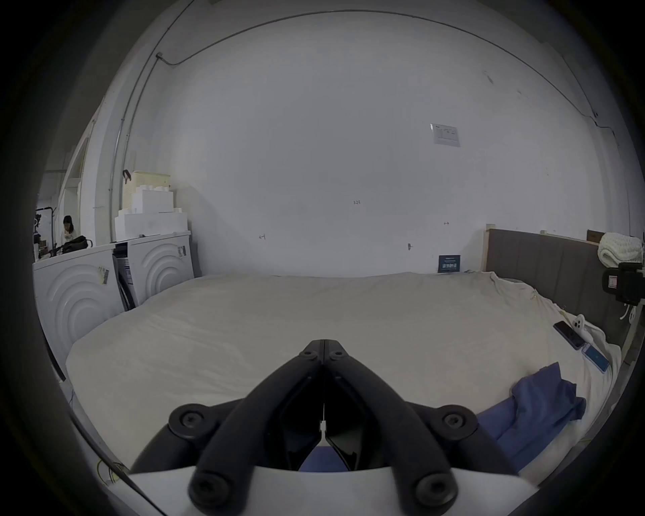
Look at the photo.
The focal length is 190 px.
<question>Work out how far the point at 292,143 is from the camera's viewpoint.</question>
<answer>1.119 meters</answer>
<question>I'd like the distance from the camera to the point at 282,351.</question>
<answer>0.462 meters</answer>
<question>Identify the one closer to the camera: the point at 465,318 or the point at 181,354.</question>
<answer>The point at 181,354</answer>
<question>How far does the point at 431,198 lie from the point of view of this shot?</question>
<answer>1.072 meters</answer>
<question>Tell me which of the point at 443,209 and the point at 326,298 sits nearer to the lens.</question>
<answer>The point at 326,298</answer>
